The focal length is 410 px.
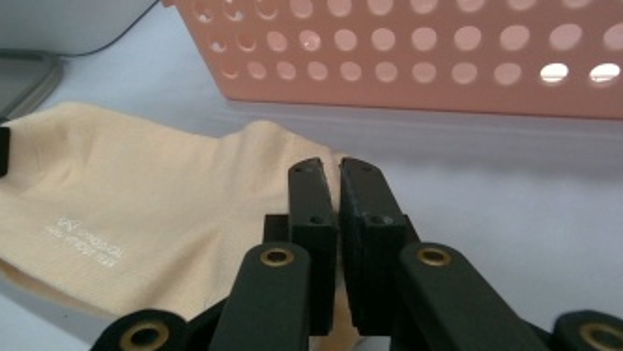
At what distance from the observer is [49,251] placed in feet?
0.483

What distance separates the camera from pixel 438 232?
145mm

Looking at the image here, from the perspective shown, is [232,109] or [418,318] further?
[232,109]

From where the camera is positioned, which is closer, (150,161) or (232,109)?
(150,161)

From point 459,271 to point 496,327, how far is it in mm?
13

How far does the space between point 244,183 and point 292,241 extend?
0.279 ft

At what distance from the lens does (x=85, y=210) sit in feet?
0.542

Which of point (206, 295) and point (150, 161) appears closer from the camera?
point (206, 295)

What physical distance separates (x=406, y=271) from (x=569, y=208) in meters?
0.100

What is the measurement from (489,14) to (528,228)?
0.074 metres

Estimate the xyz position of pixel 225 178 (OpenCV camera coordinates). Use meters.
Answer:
(-0.035, 0.001, 0.166)

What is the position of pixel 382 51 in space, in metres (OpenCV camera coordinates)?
(0.028, -0.050, 0.163)

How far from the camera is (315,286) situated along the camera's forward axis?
0.080 metres

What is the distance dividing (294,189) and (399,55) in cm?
9.5

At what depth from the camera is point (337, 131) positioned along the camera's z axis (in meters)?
0.187

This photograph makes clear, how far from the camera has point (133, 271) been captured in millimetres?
134

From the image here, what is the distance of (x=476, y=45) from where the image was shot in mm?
149

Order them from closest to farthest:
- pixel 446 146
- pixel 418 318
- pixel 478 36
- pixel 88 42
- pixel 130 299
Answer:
pixel 418 318 → pixel 130 299 → pixel 478 36 → pixel 446 146 → pixel 88 42

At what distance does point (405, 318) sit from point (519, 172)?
0.103 m

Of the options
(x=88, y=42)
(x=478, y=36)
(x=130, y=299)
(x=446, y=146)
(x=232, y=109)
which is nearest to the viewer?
(x=130, y=299)

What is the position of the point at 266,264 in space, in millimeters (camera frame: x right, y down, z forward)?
(-8, 15, 70)

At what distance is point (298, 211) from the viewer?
3.28 inches

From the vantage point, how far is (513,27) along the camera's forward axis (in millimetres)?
140
